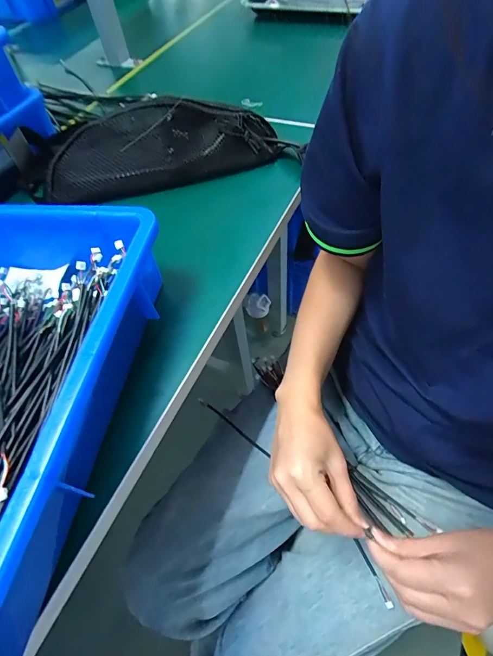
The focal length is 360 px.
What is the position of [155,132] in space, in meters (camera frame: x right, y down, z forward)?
(-0.104, -0.221, 0.407)

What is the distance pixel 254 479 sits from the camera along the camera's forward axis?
0.422 m

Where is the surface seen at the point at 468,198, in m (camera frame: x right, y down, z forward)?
(0.141, -0.083, 0.229)

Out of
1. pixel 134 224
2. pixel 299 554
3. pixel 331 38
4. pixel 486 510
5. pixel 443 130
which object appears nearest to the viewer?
pixel 443 130

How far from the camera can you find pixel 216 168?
1.441 feet

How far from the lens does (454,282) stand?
0.273 metres

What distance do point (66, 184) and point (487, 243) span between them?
1.389 ft

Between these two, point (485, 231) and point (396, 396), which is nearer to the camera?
point (485, 231)

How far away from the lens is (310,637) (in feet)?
1.257

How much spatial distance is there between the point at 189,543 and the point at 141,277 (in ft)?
0.952

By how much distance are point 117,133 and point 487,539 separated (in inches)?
20.32

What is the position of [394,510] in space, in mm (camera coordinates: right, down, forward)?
(165, 203, 400)

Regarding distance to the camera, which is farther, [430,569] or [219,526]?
[219,526]

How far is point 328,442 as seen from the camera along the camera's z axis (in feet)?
1.031

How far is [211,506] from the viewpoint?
402 millimetres

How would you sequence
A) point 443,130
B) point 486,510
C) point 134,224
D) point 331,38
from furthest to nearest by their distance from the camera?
point 331,38, point 486,510, point 134,224, point 443,130

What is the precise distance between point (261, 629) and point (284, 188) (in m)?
0.502

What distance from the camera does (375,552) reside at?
27.9 centimetres

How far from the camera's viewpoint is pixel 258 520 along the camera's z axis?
418 millimetres

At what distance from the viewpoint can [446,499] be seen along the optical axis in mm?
387

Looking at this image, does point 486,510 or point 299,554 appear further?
point 299,554

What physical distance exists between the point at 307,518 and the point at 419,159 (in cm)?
27.5

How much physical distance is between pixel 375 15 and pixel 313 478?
1.031 feet
